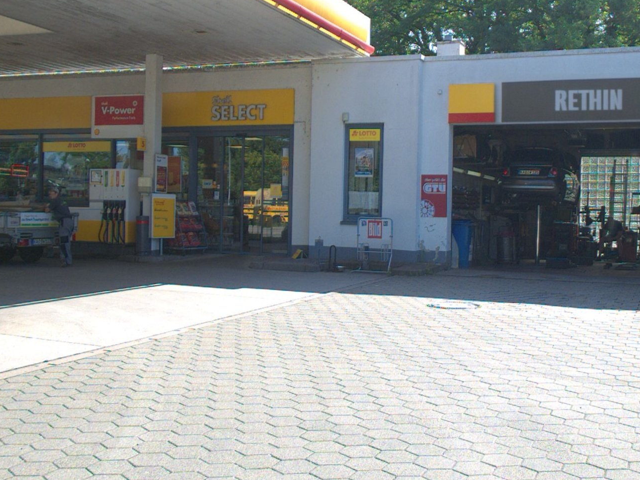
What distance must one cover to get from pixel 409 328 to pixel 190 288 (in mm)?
4717

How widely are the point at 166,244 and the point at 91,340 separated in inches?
519

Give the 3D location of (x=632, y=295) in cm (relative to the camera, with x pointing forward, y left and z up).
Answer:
(1180, -467, -80)

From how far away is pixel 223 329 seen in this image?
8.57 meters

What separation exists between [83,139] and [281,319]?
1424 cm

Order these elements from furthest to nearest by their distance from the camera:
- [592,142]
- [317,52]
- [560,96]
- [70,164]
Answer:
[70,164], [592,142], [317,52], [560,96]

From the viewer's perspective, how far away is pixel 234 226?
2288 cm

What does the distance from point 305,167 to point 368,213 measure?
8.75 ft

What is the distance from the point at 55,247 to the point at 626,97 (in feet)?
41.9

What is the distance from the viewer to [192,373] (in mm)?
6516

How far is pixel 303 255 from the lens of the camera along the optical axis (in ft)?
57.0

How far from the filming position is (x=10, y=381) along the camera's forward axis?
246 inches

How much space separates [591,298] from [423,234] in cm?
669

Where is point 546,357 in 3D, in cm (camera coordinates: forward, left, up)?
(725, -207, -102)

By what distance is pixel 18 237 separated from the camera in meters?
16.9

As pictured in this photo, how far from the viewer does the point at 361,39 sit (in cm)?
1763

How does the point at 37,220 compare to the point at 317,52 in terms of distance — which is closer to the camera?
the point at 37,220

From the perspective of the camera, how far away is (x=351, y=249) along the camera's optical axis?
18.3m

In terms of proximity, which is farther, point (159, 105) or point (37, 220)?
point (159, 105)

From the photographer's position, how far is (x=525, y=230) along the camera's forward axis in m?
24.1

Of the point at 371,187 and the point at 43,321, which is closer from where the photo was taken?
the point at 43,321

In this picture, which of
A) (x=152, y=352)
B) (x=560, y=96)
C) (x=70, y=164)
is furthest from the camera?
(x=70, y=164)

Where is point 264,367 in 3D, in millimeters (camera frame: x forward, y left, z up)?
(6687, 456, -1000)
